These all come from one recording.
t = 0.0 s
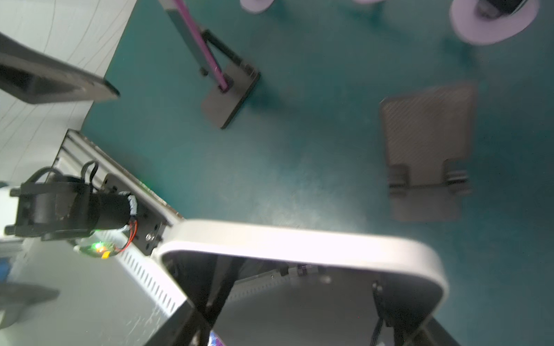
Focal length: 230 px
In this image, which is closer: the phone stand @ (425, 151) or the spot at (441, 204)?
the phone stand @ (425, 151)

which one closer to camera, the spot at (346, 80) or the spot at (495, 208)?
the spot at (495, 208)

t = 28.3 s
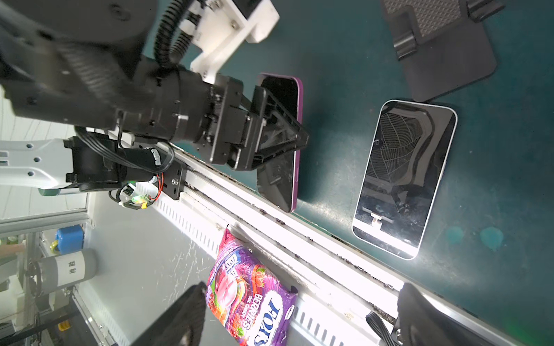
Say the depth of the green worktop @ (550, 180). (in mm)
168 mm

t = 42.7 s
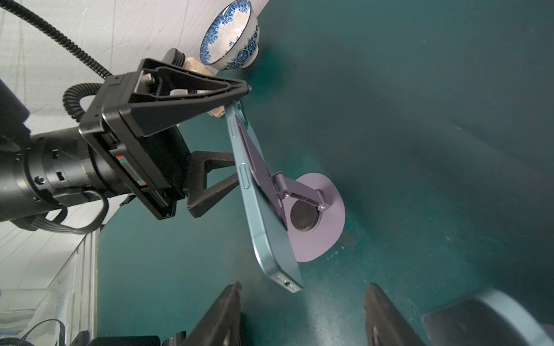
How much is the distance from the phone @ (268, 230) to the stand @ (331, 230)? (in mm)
124 mm

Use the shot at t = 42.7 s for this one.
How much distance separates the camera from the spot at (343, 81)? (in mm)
277 mm

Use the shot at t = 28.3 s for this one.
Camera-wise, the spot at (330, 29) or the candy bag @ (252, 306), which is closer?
the spot at (330, 29)

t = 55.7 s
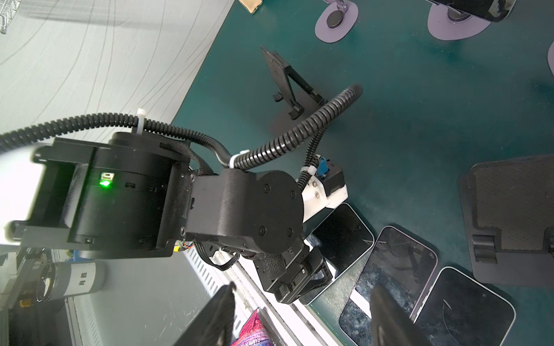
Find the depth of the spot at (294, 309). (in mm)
368 mm

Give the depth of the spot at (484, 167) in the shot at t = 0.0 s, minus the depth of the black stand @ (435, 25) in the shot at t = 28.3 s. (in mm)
73 mm

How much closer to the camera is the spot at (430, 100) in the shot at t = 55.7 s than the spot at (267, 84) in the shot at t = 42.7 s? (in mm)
63 mm

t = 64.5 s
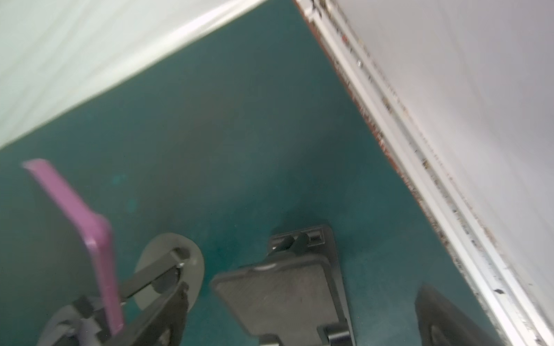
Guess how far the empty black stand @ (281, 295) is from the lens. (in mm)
139 mm

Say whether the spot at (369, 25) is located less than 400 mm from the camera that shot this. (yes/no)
yes

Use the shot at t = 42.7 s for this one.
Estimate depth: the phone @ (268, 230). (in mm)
118 mm

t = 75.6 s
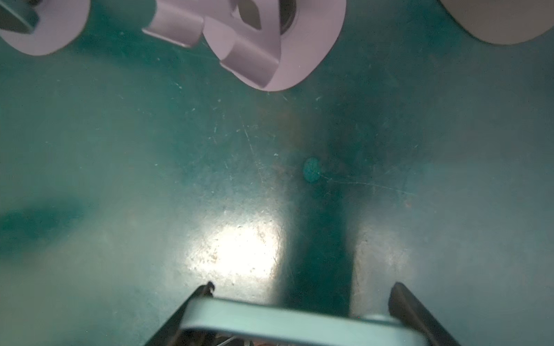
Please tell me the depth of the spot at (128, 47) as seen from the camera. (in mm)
161 mm

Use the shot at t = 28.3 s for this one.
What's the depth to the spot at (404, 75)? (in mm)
230 mm

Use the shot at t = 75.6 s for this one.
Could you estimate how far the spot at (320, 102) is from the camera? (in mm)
141 mm

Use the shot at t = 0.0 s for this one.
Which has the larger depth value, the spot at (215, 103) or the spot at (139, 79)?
the spot at (139, 79)

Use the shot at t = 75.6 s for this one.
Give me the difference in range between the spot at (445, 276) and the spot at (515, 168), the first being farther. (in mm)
24 mm

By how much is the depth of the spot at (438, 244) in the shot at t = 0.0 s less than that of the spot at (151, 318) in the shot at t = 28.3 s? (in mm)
296 mm

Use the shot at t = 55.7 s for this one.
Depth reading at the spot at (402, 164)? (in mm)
312 mm

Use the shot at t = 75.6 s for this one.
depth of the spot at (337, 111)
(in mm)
140 mm

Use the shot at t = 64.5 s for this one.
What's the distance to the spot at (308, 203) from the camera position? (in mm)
254 mm

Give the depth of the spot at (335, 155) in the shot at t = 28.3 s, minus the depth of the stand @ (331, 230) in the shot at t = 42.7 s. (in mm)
55 mm

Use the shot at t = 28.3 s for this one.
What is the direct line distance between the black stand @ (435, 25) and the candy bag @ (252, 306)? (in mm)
366 mm

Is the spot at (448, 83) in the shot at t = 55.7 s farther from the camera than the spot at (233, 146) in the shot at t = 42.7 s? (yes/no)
yes

